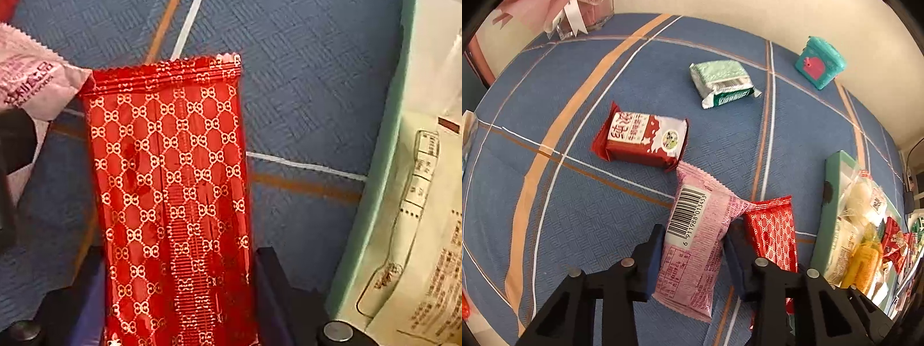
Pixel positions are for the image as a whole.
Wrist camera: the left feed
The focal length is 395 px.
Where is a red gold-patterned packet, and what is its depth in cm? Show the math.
Position in the image: (169, 164)
Edge pixels: (102, 246), (251, 232)
Span in the image = sqrt((251 - 102)^2 + (246 - 232)^2) = 150 px
Real span: about 4.4 cm
Distance = focal length * real span / span in the image = 395 * 4.4 / 150 = 11.6 cm
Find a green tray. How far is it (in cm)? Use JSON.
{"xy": [409, 23], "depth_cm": 11.9}
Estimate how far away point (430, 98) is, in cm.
12.9
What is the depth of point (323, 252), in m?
0.124
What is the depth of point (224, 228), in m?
0.114
